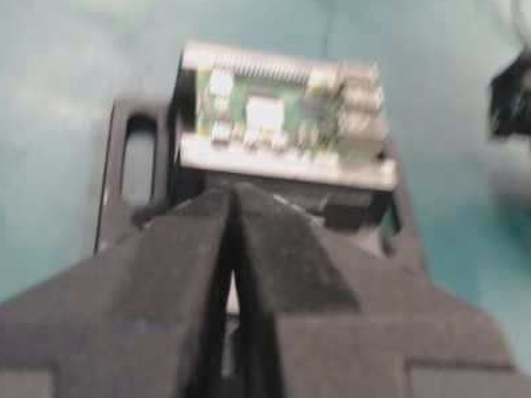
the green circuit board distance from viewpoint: 0.424 metres.
